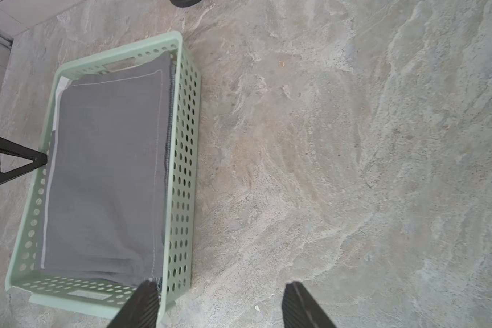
Lining the jaws up with the basket at (105, 292) requires a translation of 15.5 cm to the left and 21.5 cm down.
The z-distance from the camera to the basket at (105, 292) is 32.2 cm.
